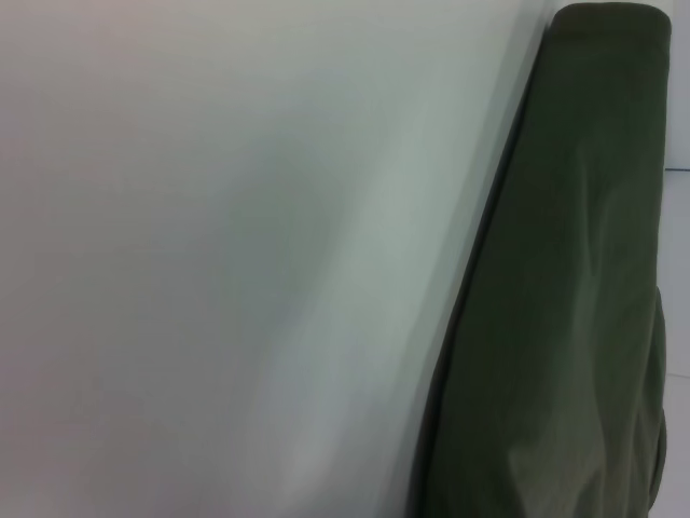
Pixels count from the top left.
Q: which one is more distant the surface at (636, 278) or the surface at (135, 308)
Answer in a sentence.
A: Between the surface at (636, 278) and the surface at (135, 308), the more distant from the lens is the surface at (636, 278).
Q: camera distance: the surface at (460, 63) less than the surface at (118, 243)?
A: no
Q: How far is the surface at (79, 393) from me, looking through this camera? Answer in a sentence.
A: The distance from the camera to the surface at (79, 393) is 86 millimetres.
